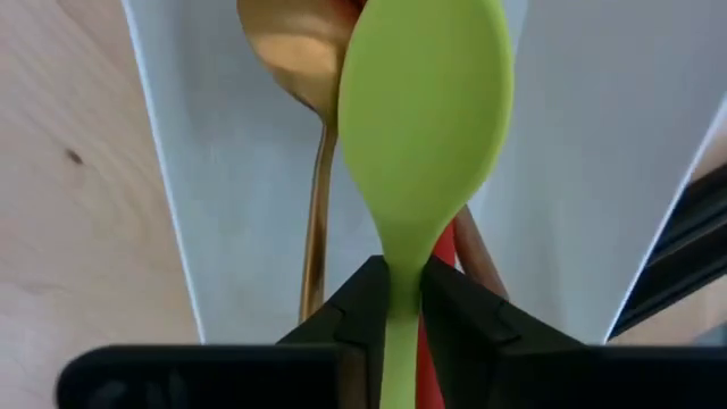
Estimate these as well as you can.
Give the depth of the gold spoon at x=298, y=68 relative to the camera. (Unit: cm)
About 9.5 cm
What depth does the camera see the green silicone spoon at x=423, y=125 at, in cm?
About 9.2 cm
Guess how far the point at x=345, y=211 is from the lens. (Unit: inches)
About 6.7 in
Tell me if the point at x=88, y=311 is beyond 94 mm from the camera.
Yes
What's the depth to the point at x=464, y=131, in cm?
About 9.0 cm
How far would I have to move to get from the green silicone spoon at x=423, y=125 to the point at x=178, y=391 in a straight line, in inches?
About 3.0 in
